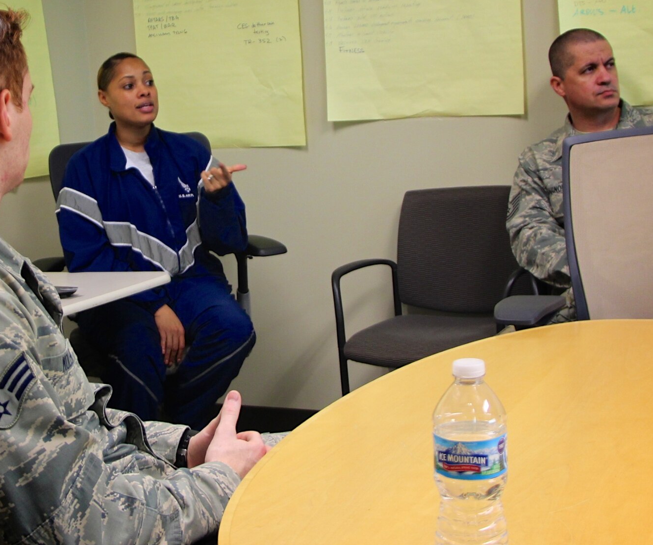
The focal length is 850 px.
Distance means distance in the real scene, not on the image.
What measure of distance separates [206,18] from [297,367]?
148 centimetres

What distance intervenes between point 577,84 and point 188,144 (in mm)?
1355

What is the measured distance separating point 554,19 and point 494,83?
291 millimetres

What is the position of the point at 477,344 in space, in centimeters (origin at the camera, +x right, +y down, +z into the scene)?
(28, 13, 160)

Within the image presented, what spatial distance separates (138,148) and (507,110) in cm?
134

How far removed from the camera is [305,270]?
348 cm

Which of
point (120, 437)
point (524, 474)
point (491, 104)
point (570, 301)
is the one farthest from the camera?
point (491, 104)

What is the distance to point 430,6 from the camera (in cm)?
311

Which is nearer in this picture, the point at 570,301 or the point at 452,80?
the point at 570,301

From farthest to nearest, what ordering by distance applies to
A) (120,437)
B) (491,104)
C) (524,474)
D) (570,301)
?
(491,104) → (570,301) → (120,437) → (524,474)

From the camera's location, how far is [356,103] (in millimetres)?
3268

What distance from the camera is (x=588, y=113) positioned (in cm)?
278

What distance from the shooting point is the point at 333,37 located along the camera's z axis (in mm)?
3252

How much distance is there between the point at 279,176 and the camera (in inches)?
136

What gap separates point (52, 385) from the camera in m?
1.09

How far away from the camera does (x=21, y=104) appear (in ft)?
3.90

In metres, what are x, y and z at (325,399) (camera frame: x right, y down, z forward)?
(-0.01, 0.53, 3.51)

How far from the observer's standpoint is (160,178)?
2.96 m

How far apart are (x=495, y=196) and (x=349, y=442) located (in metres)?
2.06

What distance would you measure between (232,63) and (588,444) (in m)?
2.70

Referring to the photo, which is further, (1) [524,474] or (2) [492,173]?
(2) [492,173]

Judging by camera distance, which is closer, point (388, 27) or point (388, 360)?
point (388, 360)

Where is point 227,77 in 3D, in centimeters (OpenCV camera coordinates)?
(-40, -80, 346)
